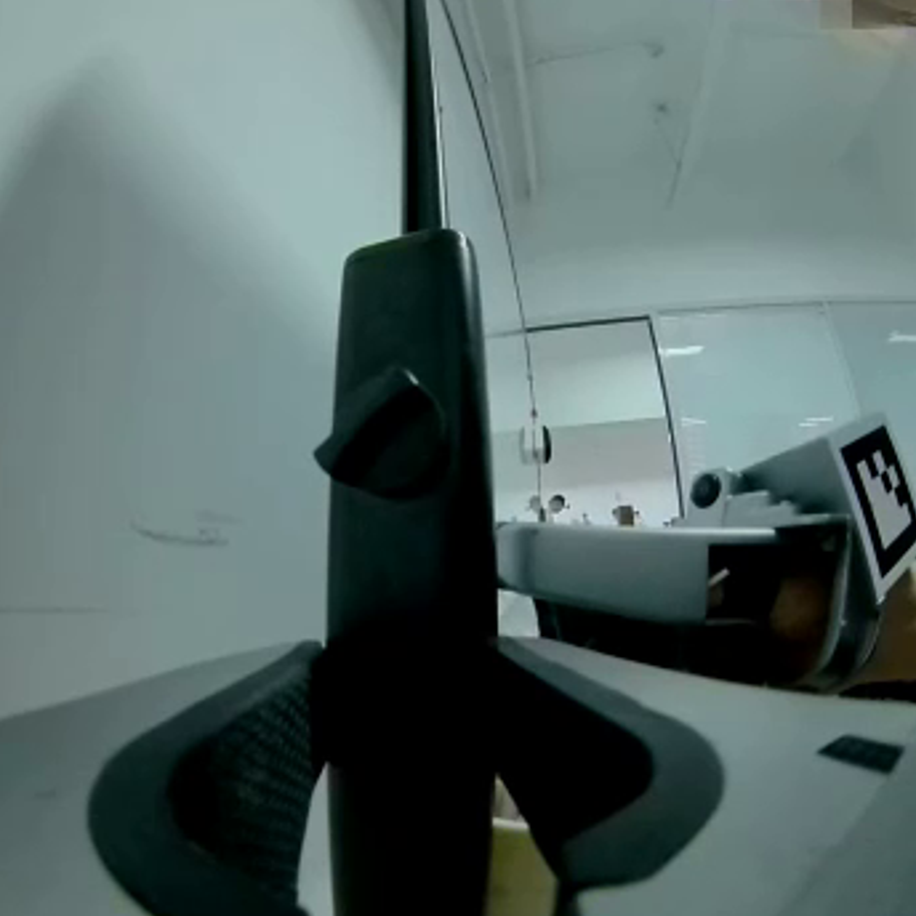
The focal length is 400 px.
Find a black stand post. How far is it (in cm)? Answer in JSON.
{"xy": [411, 464], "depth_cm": 9.7}
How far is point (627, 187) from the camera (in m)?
2.39
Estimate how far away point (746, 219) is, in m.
2.10
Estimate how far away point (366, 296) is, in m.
0.11
